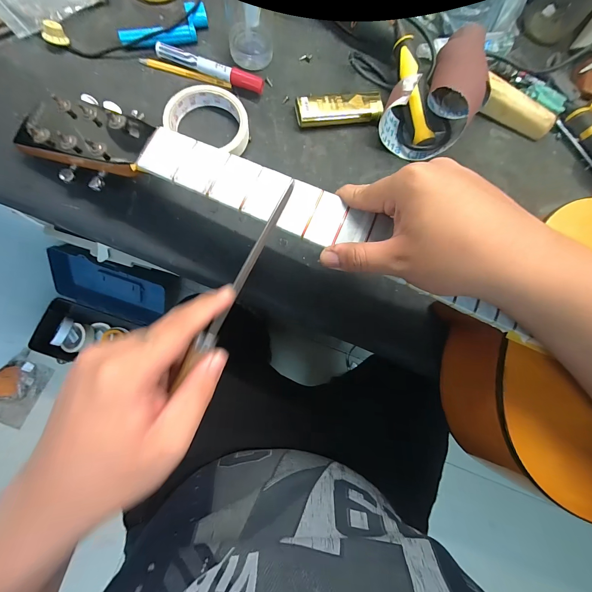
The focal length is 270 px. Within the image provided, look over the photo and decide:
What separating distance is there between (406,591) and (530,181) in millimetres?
467

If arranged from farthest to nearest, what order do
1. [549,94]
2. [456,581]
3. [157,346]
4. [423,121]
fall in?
1. [549,94]
2. [423,121]
3. [456,581]
4. [157,346]

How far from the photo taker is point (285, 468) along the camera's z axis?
0.340m

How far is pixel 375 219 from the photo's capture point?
0.763 feet

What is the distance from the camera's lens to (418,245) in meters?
0.180

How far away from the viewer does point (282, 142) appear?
13.22 inches

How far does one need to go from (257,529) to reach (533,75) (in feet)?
2.142

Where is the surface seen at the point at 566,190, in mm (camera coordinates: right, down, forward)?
(370, -143, 368)

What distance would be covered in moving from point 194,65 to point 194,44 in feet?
0.157

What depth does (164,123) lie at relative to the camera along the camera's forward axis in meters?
0.302

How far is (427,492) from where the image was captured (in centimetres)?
46.1

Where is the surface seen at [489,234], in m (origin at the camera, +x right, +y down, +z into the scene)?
(0.117, -0.037, 0.163)

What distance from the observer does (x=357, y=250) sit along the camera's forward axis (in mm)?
205

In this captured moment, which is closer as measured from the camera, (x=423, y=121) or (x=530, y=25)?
(x=423, y=121)

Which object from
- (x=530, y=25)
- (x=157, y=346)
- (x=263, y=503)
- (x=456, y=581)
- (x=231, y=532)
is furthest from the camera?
(x=530, y=25)

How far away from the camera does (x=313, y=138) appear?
0.343 m

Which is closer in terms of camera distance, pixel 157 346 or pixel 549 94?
pixel 157 346

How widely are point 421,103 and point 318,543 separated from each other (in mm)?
470

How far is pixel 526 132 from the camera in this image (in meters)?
0.373

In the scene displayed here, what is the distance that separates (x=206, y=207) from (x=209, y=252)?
49mm

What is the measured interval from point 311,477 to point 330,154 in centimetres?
40.5

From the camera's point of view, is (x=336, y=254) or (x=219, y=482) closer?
(x=336, y=254)

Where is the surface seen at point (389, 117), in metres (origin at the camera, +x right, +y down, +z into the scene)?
(0.122, -0.232, 0.351)
